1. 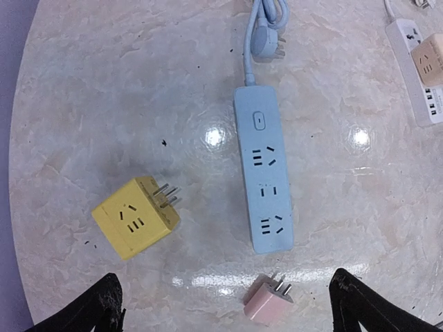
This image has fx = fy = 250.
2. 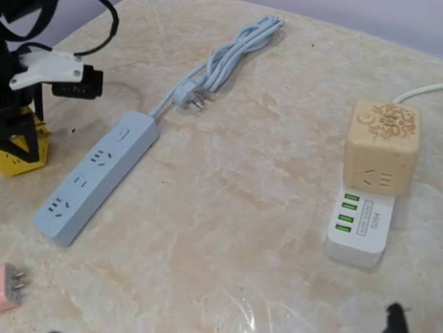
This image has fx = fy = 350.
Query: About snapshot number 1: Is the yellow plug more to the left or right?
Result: left
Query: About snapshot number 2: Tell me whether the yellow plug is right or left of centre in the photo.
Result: right
